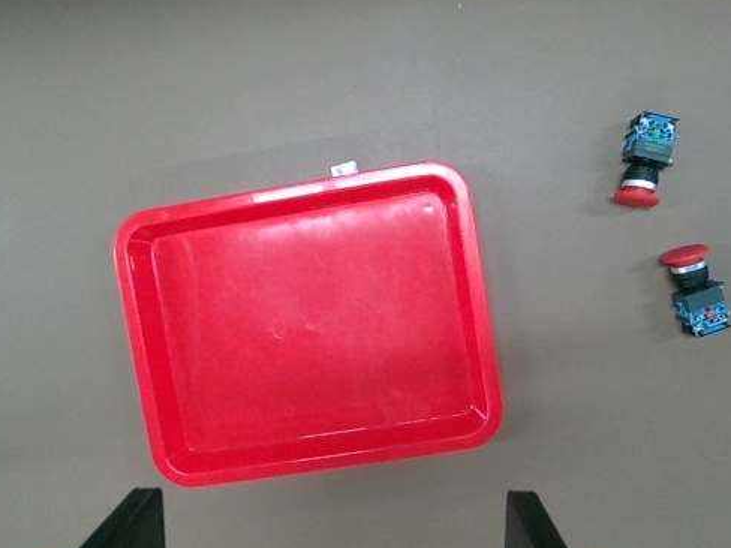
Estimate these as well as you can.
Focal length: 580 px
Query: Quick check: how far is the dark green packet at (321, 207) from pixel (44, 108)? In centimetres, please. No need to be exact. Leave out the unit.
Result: dark green packet not found
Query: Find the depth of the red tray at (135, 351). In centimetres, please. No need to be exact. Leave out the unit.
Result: 54
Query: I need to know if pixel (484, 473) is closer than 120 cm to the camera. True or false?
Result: true
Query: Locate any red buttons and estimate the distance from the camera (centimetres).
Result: (644, 160), 51 cm
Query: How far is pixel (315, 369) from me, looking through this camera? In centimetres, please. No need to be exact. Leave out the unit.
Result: 56
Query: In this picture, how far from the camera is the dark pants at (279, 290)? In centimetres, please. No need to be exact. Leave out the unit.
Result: not visible
